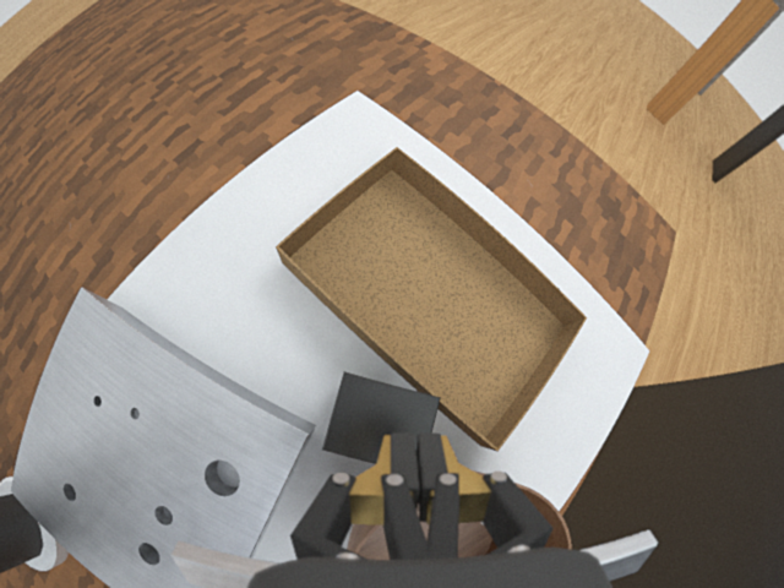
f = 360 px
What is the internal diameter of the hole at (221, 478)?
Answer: 2.1cm.
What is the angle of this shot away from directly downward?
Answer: 18°.
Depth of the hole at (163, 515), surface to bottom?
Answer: 1.2cm.
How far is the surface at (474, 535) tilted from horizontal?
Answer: 0°.
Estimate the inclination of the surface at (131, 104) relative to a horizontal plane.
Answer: 0°.
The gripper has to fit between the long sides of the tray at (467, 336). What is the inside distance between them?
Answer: 12.1cm.
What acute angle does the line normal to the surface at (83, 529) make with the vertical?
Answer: 0°.
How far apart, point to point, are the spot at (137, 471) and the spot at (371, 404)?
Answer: 14.9cm.
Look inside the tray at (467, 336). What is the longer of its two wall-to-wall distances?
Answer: 19.8cm.
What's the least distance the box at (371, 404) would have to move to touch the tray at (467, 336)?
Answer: 0.8cm.
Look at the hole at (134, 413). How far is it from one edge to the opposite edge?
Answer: 0.7cm.
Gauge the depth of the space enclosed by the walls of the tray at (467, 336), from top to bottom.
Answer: 3.0cm.
